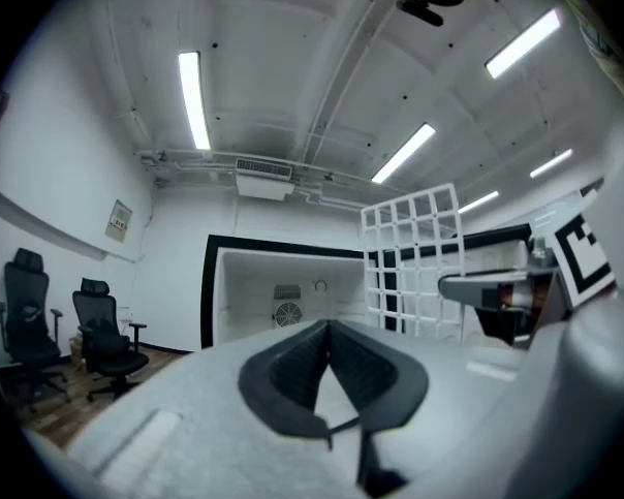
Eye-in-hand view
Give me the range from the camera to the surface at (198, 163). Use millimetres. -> The surface at (198, 163) sits about 2155 millimetres away.
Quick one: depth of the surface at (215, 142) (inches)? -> Around 82.0 inches.
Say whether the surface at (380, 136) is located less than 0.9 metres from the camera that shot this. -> no
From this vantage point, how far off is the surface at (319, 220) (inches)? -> 126.6 inches, roughly.
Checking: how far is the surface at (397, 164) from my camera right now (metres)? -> Somewhere near 1.970 metres.
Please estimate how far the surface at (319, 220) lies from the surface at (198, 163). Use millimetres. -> About 2524 millimetres.
